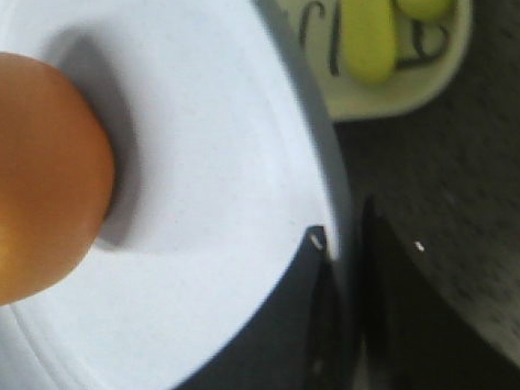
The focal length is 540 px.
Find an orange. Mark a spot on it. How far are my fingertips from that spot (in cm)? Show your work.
Where the fingertips would meet: pixel (352, 265), depth ≈ 11.7 cm
Orange: pixel (52, 165), depth ≈ 14.4 cm
Forward = object depth - fingertip depth = 14.4 - 11.7 = 2.7 cm
Right of the fingertips ≈ -7.9 cm
Down from the fingertips ≈ -1.9 cm
Distance = sqrt(forward^2 + right^2 + down^2) = sqrt(2.7^2 + (-7.9)^2 + (-1.9)^2) = 8.6 cm
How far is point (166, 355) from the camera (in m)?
0.16
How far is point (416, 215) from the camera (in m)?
0.19
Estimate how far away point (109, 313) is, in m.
0.18
